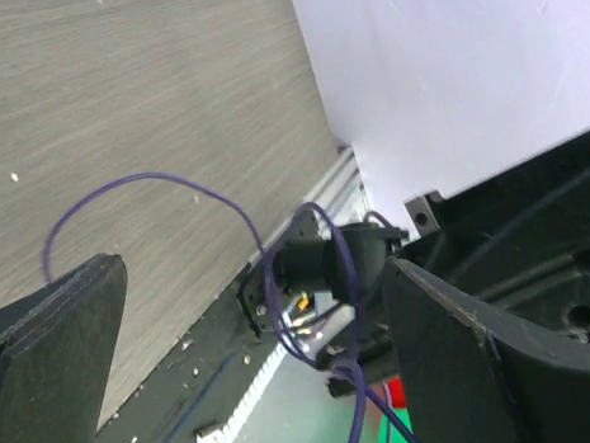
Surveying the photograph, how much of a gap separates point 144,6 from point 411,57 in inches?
16.33

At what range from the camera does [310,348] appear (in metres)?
0.635

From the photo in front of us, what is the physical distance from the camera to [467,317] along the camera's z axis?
0.094 m

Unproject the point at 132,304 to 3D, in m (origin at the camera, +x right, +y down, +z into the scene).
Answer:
(-0.132, 0.067, 0.400)

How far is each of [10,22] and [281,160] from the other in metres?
0.364

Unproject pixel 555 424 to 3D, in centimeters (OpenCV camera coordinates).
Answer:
(3.2, 2.5, 6.4)

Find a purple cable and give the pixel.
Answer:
[150,175]

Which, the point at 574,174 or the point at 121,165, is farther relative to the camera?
the point at 121,165

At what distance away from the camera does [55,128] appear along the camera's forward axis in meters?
0.349

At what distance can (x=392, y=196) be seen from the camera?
0.834 m

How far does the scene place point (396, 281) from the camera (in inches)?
5.15

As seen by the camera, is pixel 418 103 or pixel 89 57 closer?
pixel 89 57

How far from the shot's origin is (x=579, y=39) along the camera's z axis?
633mm

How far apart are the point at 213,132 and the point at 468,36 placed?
39.2 cm

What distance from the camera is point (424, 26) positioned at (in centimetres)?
69.2

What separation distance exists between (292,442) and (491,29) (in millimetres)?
582

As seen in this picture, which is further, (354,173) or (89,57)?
(354,173)

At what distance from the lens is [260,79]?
61.1 centimetres
